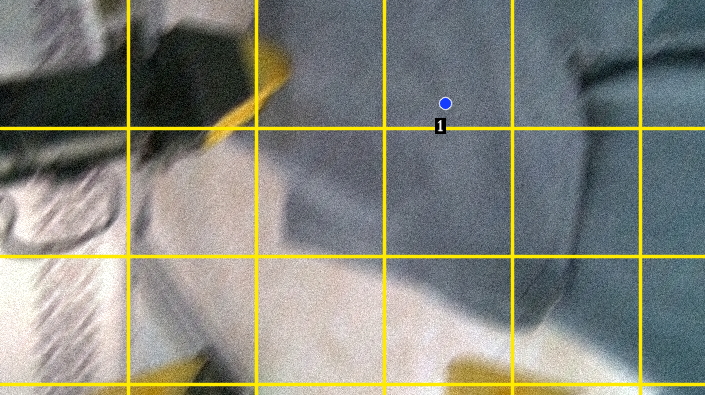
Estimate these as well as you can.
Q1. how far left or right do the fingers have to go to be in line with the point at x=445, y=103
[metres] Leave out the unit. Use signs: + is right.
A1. +0.054

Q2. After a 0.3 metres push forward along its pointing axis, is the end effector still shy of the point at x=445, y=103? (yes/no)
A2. no

